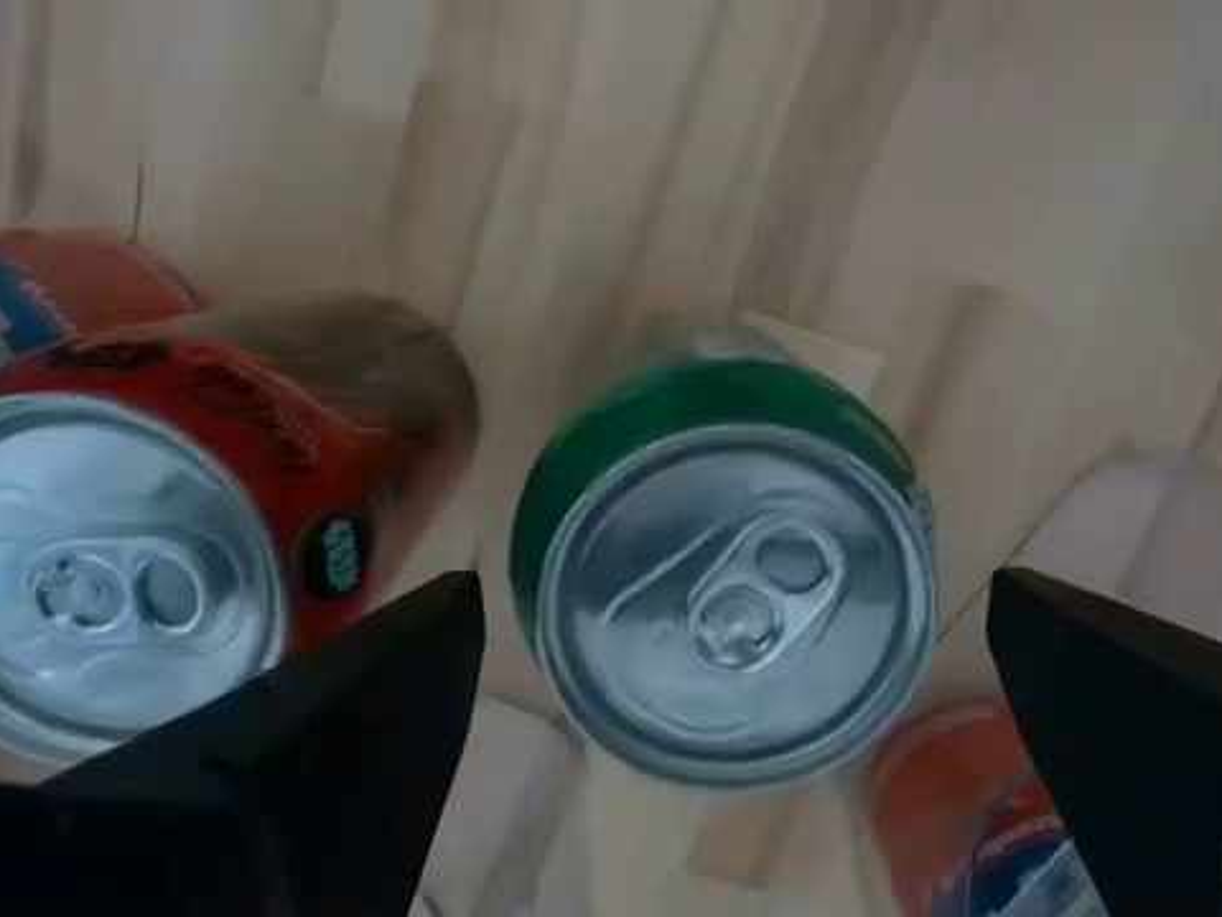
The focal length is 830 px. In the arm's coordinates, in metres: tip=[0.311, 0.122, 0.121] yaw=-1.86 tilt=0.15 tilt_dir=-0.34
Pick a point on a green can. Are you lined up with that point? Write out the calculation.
Green can: pixel (721, 584)
Going straight down, the gripper lands at: (728, 607)
Error right in the picture ~ -0.001 m
Error up in the picture ~ 0.004 m
Picture right, in the arm's axes = (cos(yaw), sin(yaw)) = (cos(-1.86), sin(-1.86)) = (-0.285, -0.958)
Picture up, in the arm's axes = (-sin(yaw), cos(yaw)) = (0.958, -0.285)
Move = error right * picture right + error up * picture up = -0.001 * (-0.285, -0.958) + 0.004 * (0.958, -0.285) = (0.004, 0.000) m
New position = tip + move = (0.311, 0.122) + (0.004, 0.000) = (0.315, 0.122) m
Distance to move = sqrt(0.004**2 + 0.000**2) = 0.004 m
Lined up (within 0.02 m)? 0.004 < 0.02, so yes
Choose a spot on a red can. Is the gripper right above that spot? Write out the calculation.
Red can: pixel (113, 561)
Going straight down, the gripper lands at: (728, 607)
Error right in the picture ~ -0.081 m
Error up in the picture ~ 0.008 m
Picture right, in the arm's axes = (cos(yaw), sin(yaw)) = (cos(-1.86), sin(-1.86)) = (-0.285, -0.958)
Picture up, in the arm's axes = (-sin(yaw), cos(yaw)) = (0.958, -0.285)
Move = error right * picture right + error up * picture up = -0.081 * (-0.285, -0.958) + 0.008 * (0.958, -0.285) = (0.031, 0.075) m
New position = tip + move = (0.311, 0.122) + (0.031, 0.075) = (0.342, 0.197) m
Distance to move = sqrt(0.031**2 + 0.075**2) = 0.081 m
Lined up (within 0.02 m)? 0.081 >= 0.02, so no
